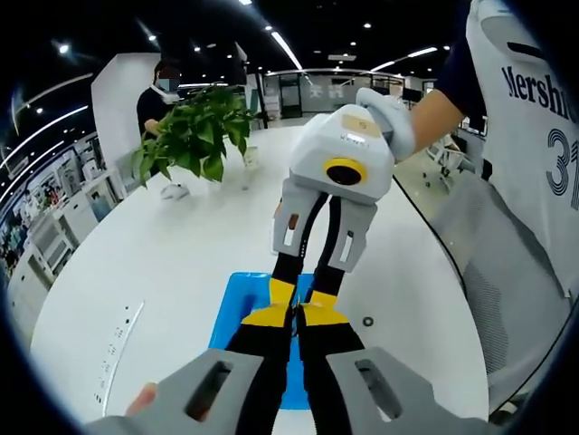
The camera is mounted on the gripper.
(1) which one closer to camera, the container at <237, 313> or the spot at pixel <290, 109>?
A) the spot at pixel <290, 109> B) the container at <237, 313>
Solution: B
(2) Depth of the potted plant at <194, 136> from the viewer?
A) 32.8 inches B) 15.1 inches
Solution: B
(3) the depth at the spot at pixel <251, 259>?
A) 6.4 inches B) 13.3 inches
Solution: B
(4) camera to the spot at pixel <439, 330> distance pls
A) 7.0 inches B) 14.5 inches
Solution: A
